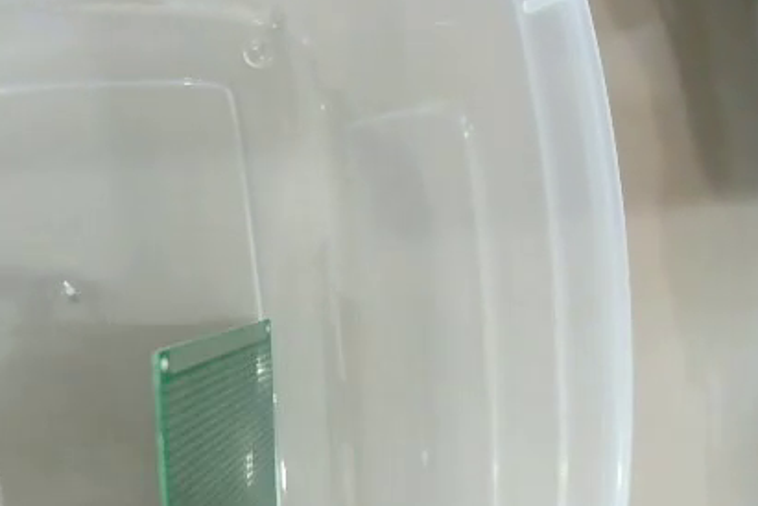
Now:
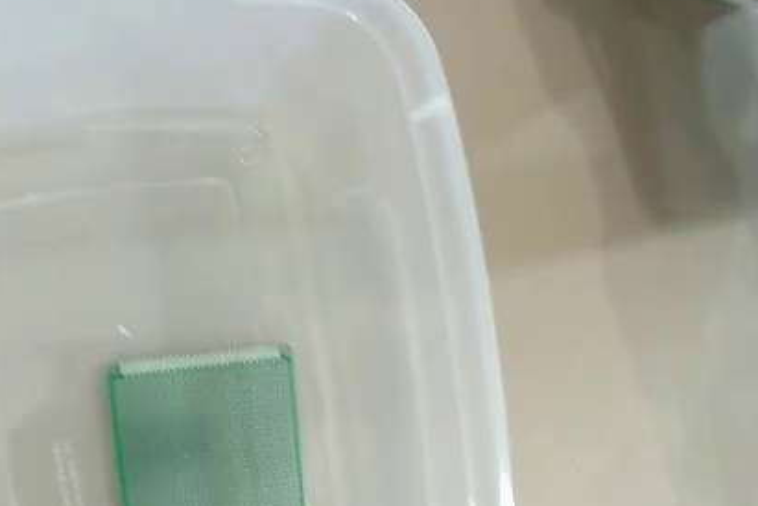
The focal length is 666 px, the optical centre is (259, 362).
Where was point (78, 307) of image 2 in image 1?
[7, 253]
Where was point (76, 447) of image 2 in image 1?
[1, 452]
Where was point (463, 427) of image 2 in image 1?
[574, 458]
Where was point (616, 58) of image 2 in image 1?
[682, 0]
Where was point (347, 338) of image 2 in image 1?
[376, 309]
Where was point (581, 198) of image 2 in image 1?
[648, 154]
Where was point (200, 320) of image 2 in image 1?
[179, 276]
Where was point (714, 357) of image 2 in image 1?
out of view
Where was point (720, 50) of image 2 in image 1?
out of view
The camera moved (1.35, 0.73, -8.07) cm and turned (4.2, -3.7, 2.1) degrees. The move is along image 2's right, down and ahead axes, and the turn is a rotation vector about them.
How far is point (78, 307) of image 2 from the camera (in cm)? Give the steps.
Match in image 1: (7, 253)
Lens distortion: too large to triangulate
Depth by eye: about 26.6 cm
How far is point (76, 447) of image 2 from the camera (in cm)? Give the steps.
Match in image 1: (1, 452)
Lens distortion: too large to triangulate
Depth by eye: about 26.7 cm
